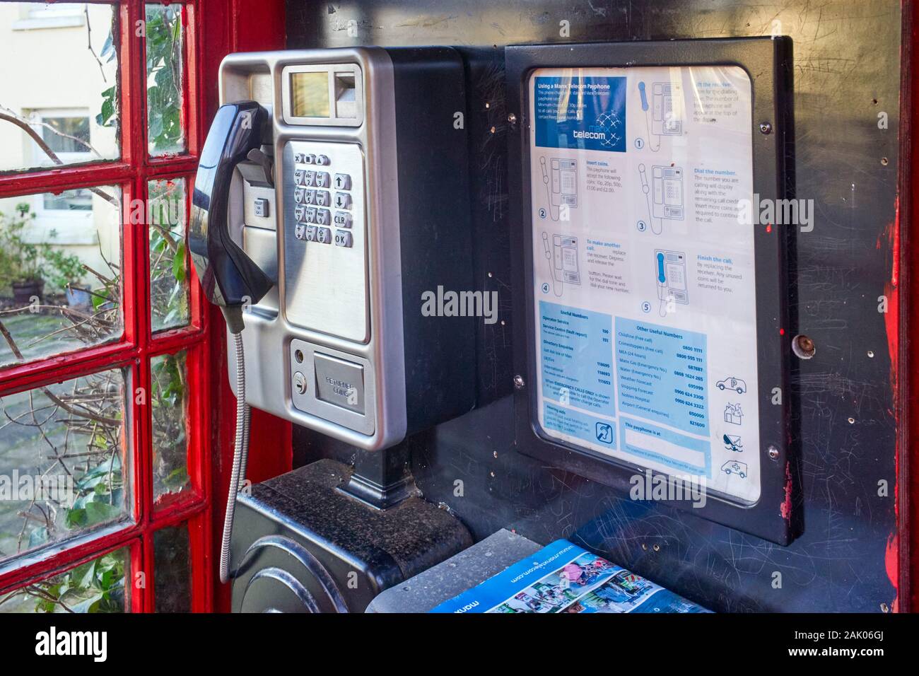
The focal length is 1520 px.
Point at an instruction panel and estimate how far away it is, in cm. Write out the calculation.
Position in the image: (646, 269)
Opposite edges: (628, 70), (671, 474)
Apparent size = sqrt((671 - 628)**2 + (474 - 70)**2) = 406 px
True size ~ 37.7 cm
Depth = focal length * true size / apparent size = 1520 * 37.7 / 406 = 141.1 cm
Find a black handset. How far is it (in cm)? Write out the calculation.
Position in the image: (212, 211)
Opposite edges: (229, 103), (230, 331)
Apparent size = sqrt((230 - 229)**2 + (331 - 103)**2) = 228 px
True size ~ 23.5 cm
Depth = focal length * true size / apparent size = 1520 * 23.5 / 228 = 156.7 cm
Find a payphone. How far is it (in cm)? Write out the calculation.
Position in the image: (340, 245)
Opposite edges: (329, 51), (370, 573)
Apparent size = sqrt((370 - 329)**2 + (573 - 51)**2) = 524 px
True size ~ 53.3 cm
Depth = focal length * true size / apparent size = 1520 * 53.3 / 524 = 154.6 cm
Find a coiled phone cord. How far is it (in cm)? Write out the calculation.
Position in the image: (237, 457)
Opposite edges: (224, 582), (241, 332)
Apparent size = sqrt((241 - 224)**2 + (582 - 332)**2) = 251 px
True size ~ 27.6 cm
Depth = focal length * true size / apparent size = 1520 * 27.6 / 251 = 167.1 cm
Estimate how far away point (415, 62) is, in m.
1.50
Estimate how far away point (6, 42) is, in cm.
150.7
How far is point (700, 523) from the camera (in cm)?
143.9
